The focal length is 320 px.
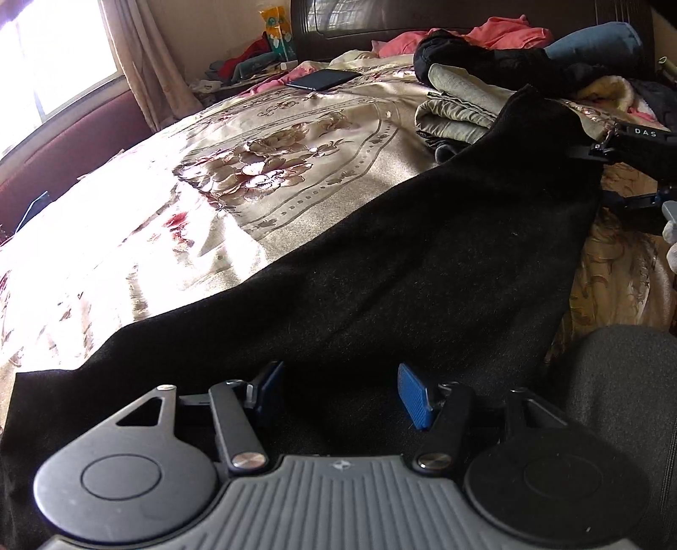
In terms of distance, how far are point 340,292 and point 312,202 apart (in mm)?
140

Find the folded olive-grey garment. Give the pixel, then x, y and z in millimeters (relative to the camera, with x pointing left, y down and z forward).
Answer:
(457, 110), at (-122, -190, 273)

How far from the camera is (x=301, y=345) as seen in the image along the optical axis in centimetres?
15.2

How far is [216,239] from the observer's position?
0.884ft

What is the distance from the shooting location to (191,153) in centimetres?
51.0

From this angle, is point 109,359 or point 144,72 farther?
point 144,72

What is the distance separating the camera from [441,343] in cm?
15.0

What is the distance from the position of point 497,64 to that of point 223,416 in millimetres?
683

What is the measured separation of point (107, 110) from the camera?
129.0 cm

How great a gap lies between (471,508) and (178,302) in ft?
0.778

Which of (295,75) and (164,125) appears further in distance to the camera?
(164,125)

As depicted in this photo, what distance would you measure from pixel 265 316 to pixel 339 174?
21.0 cm

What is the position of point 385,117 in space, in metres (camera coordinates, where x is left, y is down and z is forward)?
(-0.067, -0.264, 0.420)

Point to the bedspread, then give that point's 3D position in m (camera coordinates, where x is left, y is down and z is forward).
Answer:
(262, 160), at (0.103, -0.177, 0.388)

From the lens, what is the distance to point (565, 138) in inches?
8.67

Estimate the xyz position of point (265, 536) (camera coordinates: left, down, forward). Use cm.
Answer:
(1.2, 3.9, 3.9)

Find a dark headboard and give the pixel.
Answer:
[381,16]

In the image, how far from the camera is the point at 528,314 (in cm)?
14.8

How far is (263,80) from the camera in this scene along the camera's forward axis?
124.3cm

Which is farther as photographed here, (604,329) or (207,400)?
(604,329)
